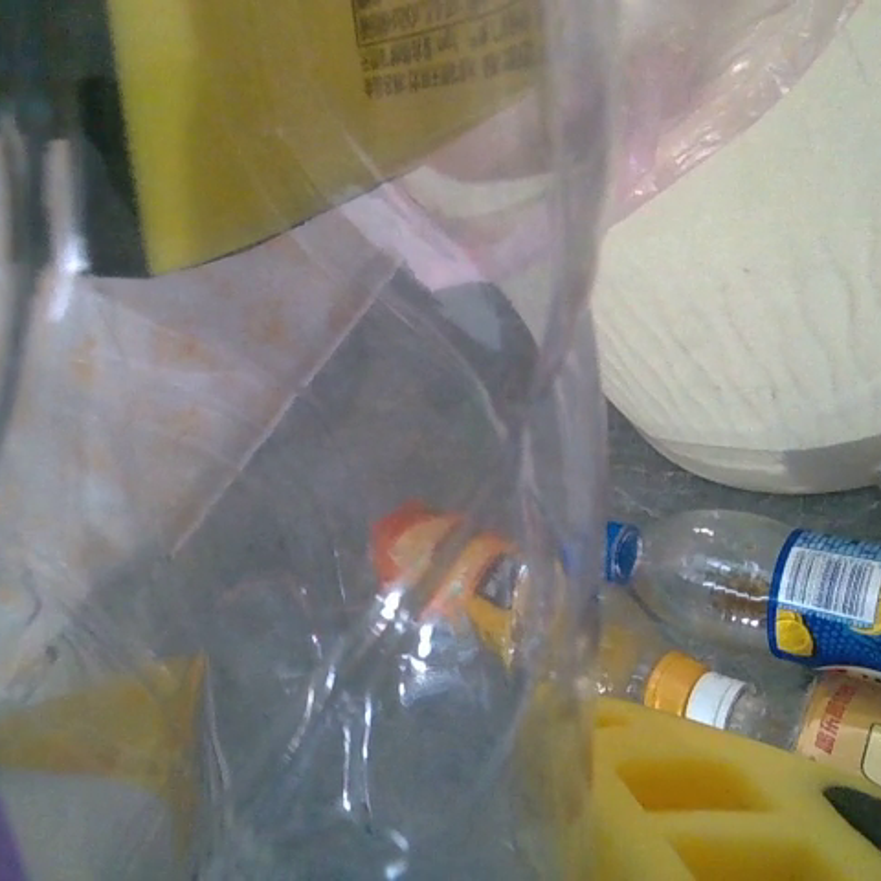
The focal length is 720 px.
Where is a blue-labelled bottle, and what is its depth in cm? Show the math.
Pixel: (736, 579)
Edges: (774, 653), (801, 529)
Apparent span = √((801 − 774)² + (653 − 529)²) = 127 px
Physical span ≈ 5.3 cm
Distance from the camera = focal length × physical span ÷ apparent span = 720 × 5.3 ÷ 127 = 30.0 cm
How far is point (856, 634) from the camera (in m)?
0.270
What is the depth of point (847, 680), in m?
0.269
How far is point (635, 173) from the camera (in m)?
0.190
